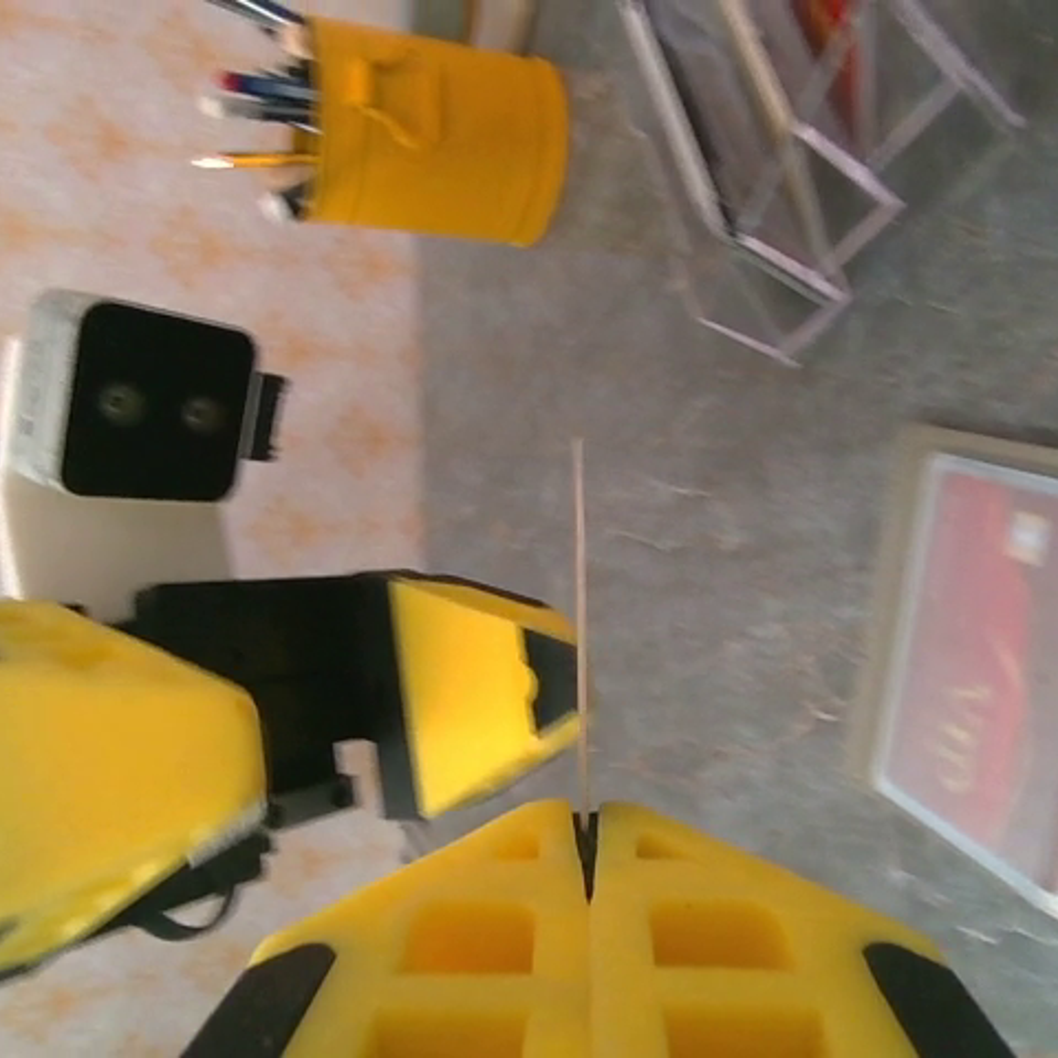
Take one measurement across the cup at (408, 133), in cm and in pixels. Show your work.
True size: about 11.6 cm
Opposite edges: (313, 120), (567, 155)
Apparent size = sqrt((567 - 313)^2 + (155 - 120)^2) = 256 px
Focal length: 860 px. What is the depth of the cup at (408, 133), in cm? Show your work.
Distance = focal length * true size / apparent size = 860 * 11.6 / 256 = 39.0 cm
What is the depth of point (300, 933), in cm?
6.4
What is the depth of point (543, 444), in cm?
45.3
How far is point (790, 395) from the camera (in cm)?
27.6
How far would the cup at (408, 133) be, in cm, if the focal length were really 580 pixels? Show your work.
Distance = focal length * true size / apparent size = 580 * 11.6 / 256 = 26.3 cm
